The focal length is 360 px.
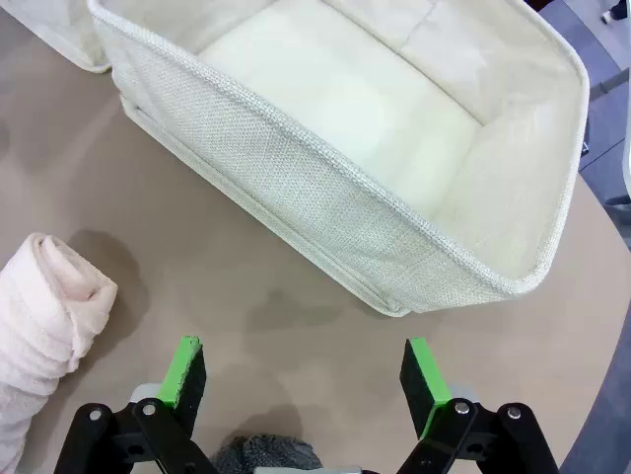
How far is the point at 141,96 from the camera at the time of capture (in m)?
0.186

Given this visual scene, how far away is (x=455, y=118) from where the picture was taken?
0.987ft

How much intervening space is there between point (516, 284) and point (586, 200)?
0.310 m

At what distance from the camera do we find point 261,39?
0.885 feet

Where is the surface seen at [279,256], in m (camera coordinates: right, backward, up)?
(-0.026, -0.252, -0.009)

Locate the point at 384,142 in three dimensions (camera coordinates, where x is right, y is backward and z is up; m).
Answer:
(0.055, -0.281, 0.083)

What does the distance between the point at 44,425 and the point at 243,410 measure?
6.61 inches

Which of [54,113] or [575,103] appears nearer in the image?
[575,103]

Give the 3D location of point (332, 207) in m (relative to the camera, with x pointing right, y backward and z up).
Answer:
(0.007, -0.161, 0.016)

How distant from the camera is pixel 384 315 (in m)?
0.263

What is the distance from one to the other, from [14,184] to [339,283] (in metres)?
0.278

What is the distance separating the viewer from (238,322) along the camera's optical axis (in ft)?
0.791

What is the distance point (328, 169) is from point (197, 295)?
5.86 inches

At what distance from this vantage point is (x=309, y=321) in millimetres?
251

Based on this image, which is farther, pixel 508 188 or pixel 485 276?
pixel 508 188

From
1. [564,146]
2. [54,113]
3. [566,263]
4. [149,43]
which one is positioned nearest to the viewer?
[149,43]

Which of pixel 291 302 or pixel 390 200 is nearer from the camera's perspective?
pixel 390 200

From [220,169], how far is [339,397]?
0.181 meters

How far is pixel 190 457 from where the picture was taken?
71mm

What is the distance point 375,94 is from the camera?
0.286 m

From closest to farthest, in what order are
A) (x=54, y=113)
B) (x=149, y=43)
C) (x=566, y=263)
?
(x=149, y=43), (x=54, y=113), (x=566, y=263)

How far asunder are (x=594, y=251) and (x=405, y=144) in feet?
0.870

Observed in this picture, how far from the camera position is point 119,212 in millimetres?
232
